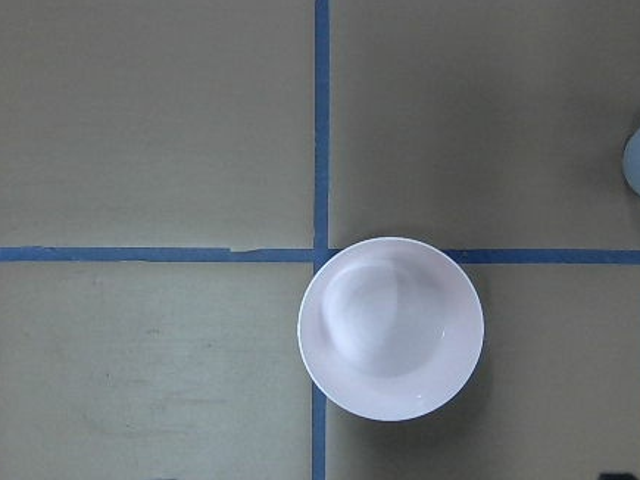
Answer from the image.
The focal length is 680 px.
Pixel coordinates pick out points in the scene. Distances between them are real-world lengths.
I want to know how far the spot at (33, 236) is from the spot at (608, 292).
=> 40.7 cm
What's the distance from my viewpoint to the spot at (427, 105)?
=> 47.3 cm
Depth to the spot at (608, 292), please.
=> 47.7 cm
Can you tell how far the spot at (33, 236) is from the camera?
=> 48.4 cm
Work out how far the spot at (193, 454) is from the camera's viewpoint.
=> 49.1 cm
